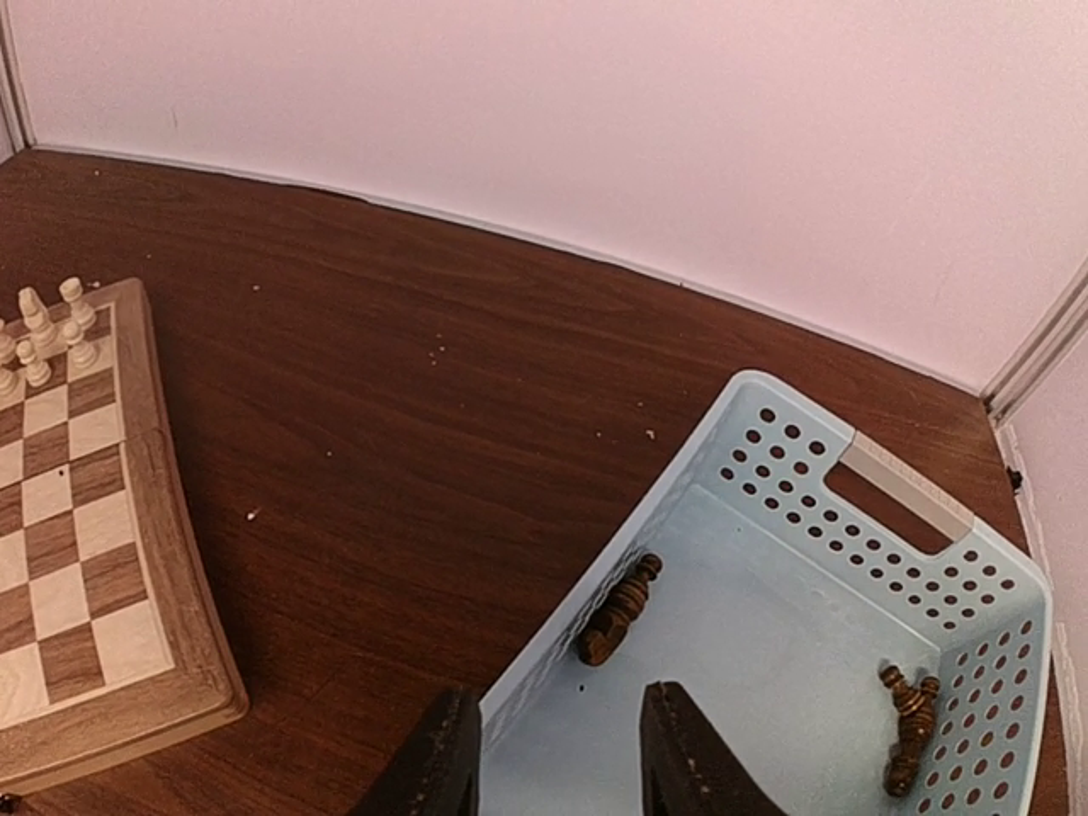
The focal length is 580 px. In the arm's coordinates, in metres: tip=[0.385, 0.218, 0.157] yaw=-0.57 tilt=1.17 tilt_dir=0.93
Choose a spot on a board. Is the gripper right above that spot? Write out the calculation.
Board: pixel (119, 670)
Going straight down, the gripper lands at: (500, 781)
Gap right in the image ≈ -0.158 m
Gap up in the image ≈ 0.014 m
Image right, in the arm's axes = (cos(yaw), sin(yaw)) = (cos(-0.57), sin(-0.57)) = (0.842, -0.540)
Image up, in the arm's axes = (-sin(yaw), cos(yaw)) = (0.540, 0.842)
Move = gap right × image right + gap up × image up = -0.158 × (0.842, -0.540) + 0.014 × (0.540, 0.842) = (-0.125, 0.097) m
New position = tip + move = (0.385, 0.218) + (-0.125, 0.097) = (0.260, 0.315) m
Length of the move = √((-0.125)² + 0.097²) = 0.158 m
Lined up (within 0.02 m)? 0.158 ≥ 0.02, so no
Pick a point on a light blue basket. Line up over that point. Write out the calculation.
Light blue basket: pixel (784, 595)
Going straight down, the gripper lands at: (500, 781)
Gap right in the image ≈ 0.145 m
Gap up in the image ≈ 0.091 m
Image right, in the arm's axes = (cos(yaw), sin(yaw)) = (cos(-0.57), sin(-0.57)) = (0.842, -0.540)
Image up, in the arm's axes = (-sin(yaw), cos(yaw)) = (0.540, 0.842)
Move = gap right × image right + gap up × image up = 0.145 × (0.842, -0.540) + 0.091 × (0.540, 0.842) = (0.171, -0.002) m
New position = tip + move = (0.385, 0.218) + (0.171, -0.002) = (0.556, 0.216) m
Length of the move = √(0.171² + (-0.002)²) = 0.171 m
Lined up to begin with (within 0.02 m)? 0.171 ≥ 0.02, so no
